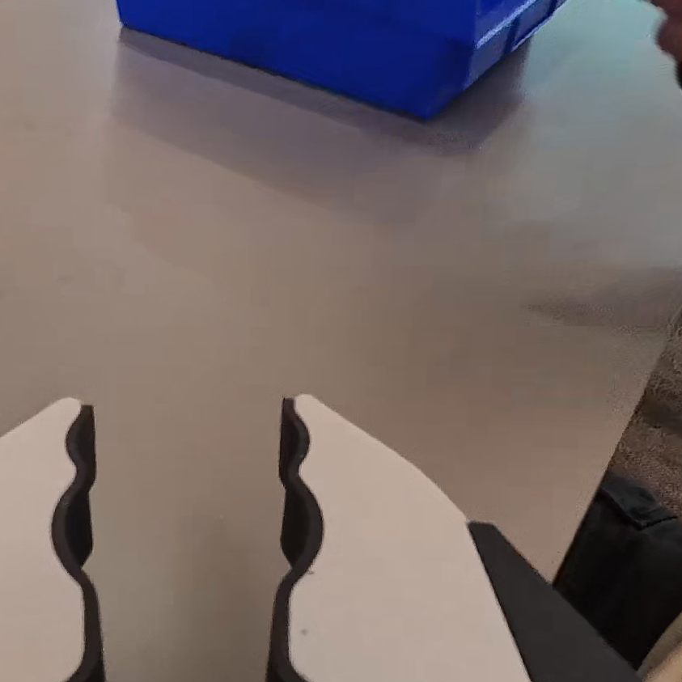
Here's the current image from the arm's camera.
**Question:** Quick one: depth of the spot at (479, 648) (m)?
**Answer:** 0.074

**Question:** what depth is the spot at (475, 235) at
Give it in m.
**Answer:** 0.381

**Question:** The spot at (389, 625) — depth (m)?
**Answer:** 0.075

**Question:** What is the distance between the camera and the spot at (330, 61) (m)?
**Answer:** 0.470

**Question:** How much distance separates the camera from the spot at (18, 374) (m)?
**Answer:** 0.261

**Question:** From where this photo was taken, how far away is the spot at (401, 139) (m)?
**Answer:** 0.448

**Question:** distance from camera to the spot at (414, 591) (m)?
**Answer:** 0.081

